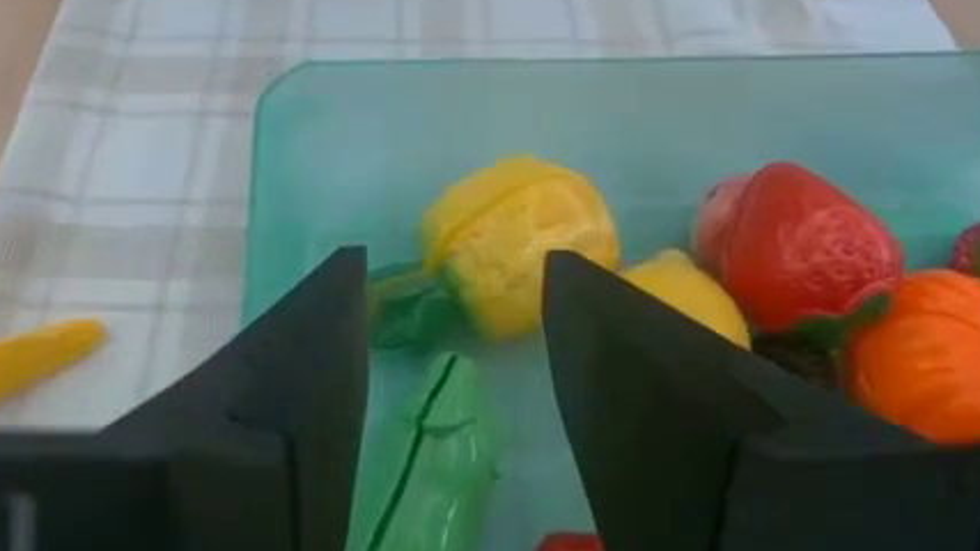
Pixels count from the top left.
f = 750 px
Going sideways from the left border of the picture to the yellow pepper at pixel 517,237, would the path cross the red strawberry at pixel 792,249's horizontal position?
No
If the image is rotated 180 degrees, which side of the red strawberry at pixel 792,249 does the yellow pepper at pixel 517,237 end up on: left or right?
Right
